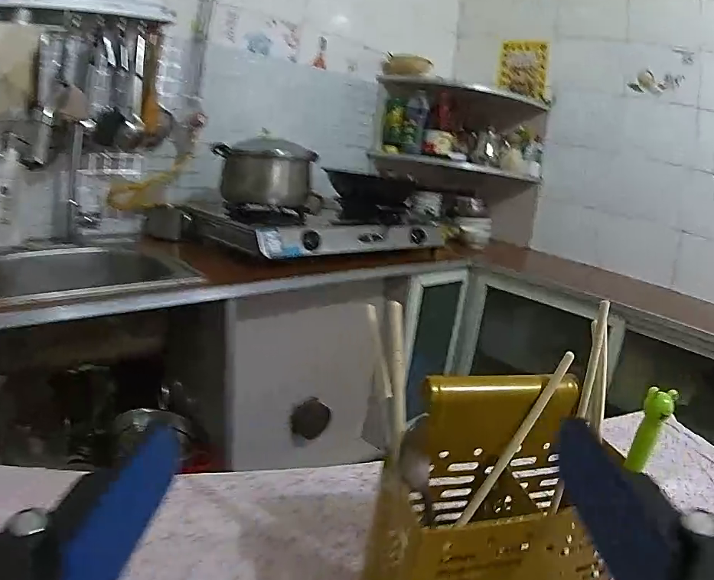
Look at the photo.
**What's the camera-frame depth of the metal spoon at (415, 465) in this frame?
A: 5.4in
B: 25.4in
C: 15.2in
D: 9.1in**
D

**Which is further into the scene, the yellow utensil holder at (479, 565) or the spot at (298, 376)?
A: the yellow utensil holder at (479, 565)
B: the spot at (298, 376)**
B

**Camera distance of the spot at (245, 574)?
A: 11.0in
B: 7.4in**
A

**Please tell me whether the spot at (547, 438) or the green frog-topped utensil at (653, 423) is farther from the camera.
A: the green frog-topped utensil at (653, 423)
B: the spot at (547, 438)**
B

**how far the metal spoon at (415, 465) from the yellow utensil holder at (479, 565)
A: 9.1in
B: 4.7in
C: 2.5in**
C

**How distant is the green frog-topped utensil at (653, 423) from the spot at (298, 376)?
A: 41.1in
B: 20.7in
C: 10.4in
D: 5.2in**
A

